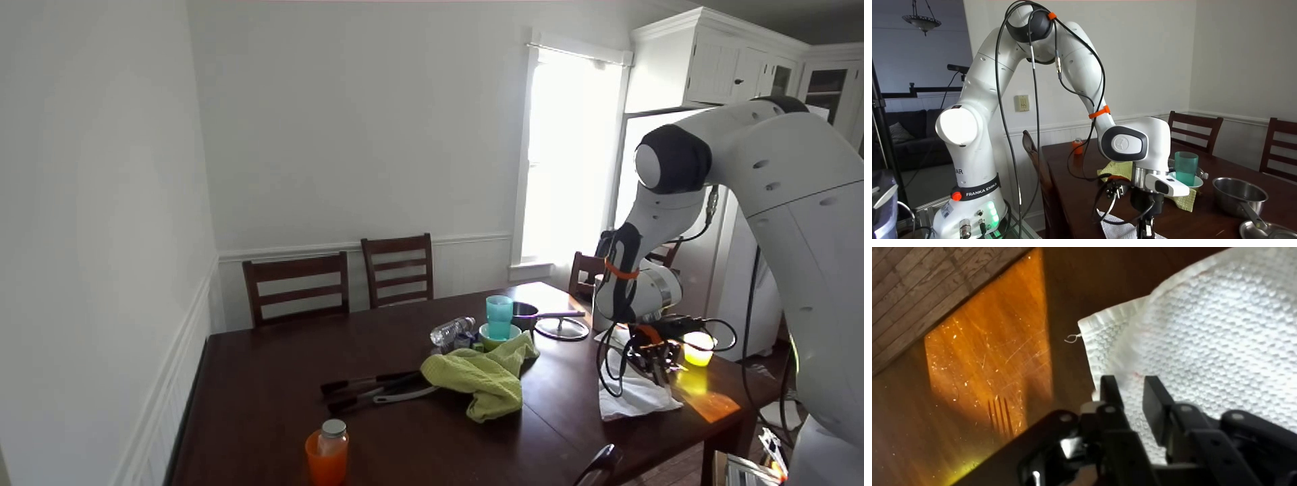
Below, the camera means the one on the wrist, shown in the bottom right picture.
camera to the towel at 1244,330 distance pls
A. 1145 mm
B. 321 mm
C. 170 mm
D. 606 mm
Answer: C
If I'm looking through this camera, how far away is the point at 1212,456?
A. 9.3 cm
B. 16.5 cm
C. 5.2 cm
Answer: A
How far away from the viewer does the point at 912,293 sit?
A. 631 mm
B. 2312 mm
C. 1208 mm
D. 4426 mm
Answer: C
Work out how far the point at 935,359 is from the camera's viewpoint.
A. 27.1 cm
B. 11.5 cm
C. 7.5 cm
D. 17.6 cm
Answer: A
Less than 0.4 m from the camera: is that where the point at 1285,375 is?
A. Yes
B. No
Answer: A
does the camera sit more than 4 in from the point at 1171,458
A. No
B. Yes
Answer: B
